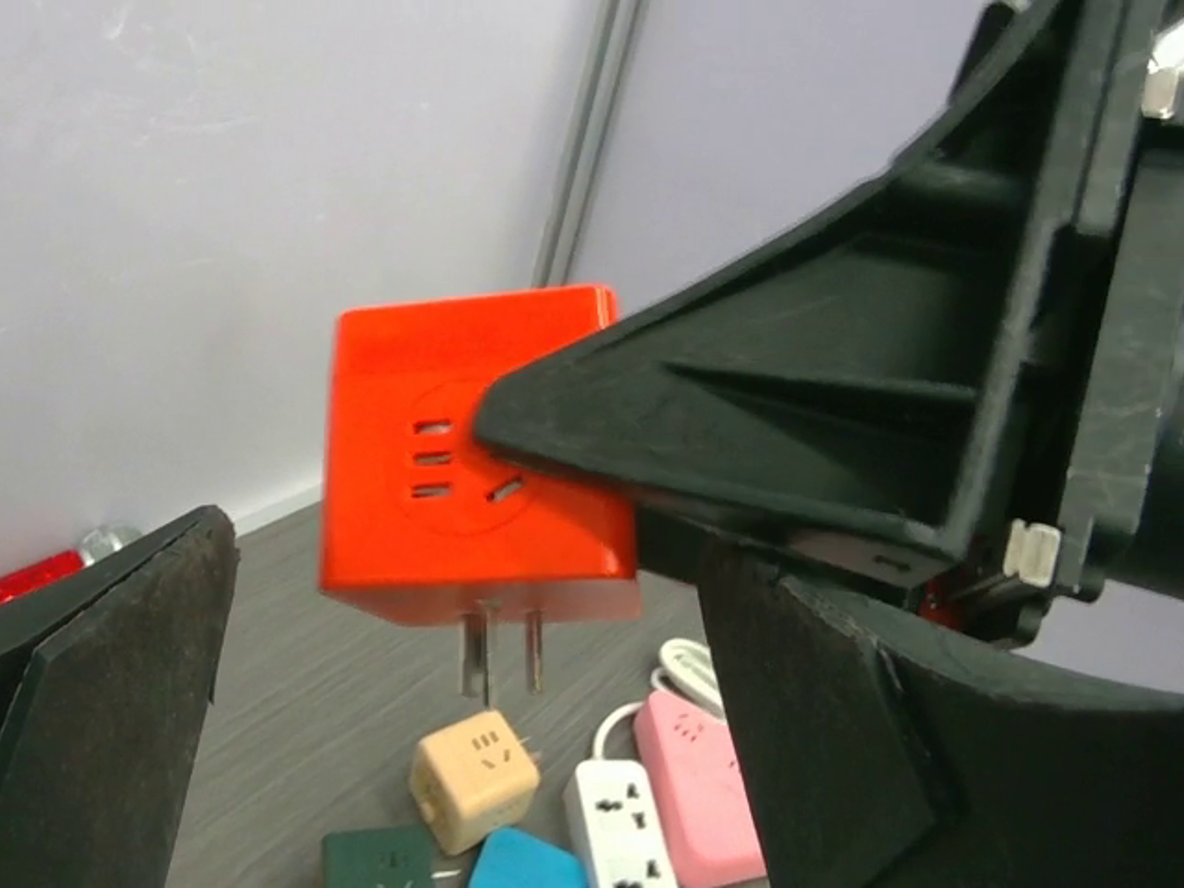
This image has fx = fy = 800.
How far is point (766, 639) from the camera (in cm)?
11.4
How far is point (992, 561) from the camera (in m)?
0.117
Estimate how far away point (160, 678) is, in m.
0.113
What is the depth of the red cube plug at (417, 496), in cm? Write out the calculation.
Physical span ≈ 4.9 cm
Edges: (322, 504), (580, 485)
Span in the image = √((580 − 322)² + (504 − 485)²) = 259 px
Distance from the camera = focal length × physical span / span in the image = 800 × 4.9 / 259 = 15.1 cm
